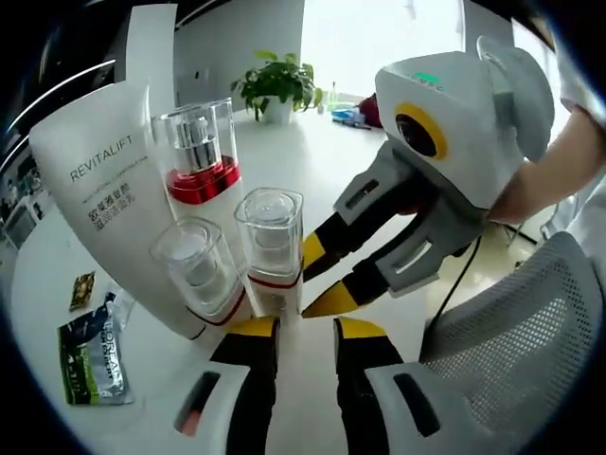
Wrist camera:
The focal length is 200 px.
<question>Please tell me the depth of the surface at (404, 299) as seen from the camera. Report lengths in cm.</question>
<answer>18.2 centimetres</answer>
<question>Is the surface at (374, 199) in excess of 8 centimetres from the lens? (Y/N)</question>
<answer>Y</answer>
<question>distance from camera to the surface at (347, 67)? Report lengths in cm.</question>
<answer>165.3 centimetres</answer>
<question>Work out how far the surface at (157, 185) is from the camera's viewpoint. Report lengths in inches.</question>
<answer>2.9 inches</answer>
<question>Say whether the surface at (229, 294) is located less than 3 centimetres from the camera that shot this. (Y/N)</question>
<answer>N</answer>
